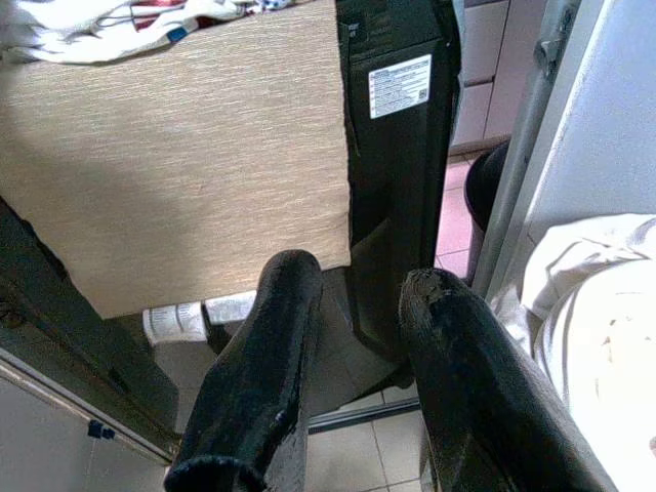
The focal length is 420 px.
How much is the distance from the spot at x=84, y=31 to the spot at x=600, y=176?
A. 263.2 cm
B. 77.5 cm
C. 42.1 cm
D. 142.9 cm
C
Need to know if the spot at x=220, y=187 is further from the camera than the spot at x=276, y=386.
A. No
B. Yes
B
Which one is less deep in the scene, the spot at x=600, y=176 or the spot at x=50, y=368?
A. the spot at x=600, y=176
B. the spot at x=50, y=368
A
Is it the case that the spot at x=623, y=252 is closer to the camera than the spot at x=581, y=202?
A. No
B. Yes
B
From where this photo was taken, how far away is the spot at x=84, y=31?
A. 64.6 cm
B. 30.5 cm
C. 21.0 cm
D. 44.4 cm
B
